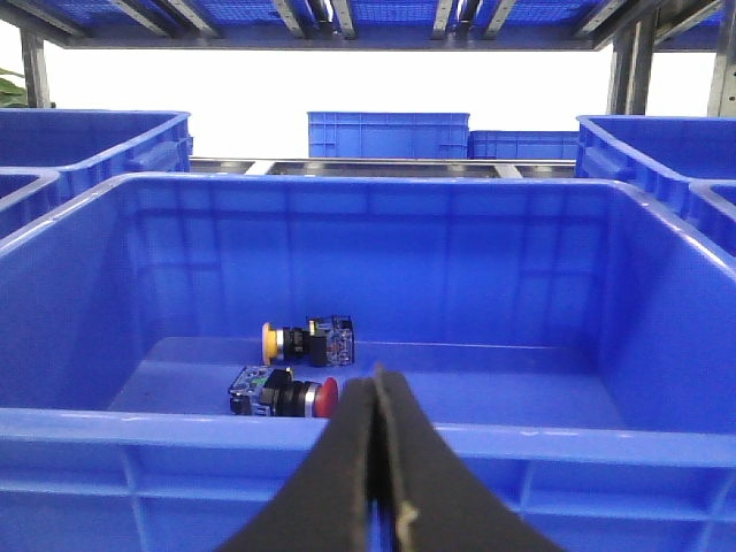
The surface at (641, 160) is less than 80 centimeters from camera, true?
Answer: Yes.
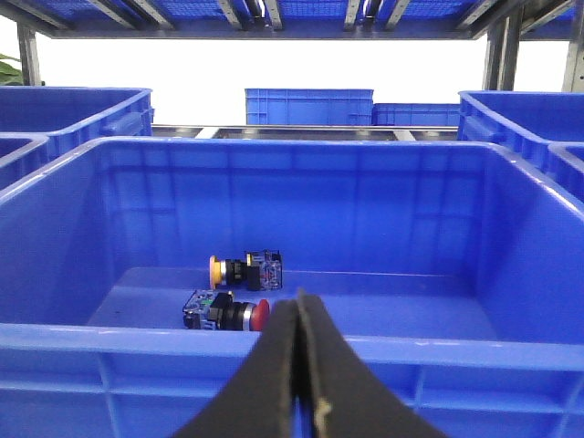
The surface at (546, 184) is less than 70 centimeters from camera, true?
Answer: Yes.
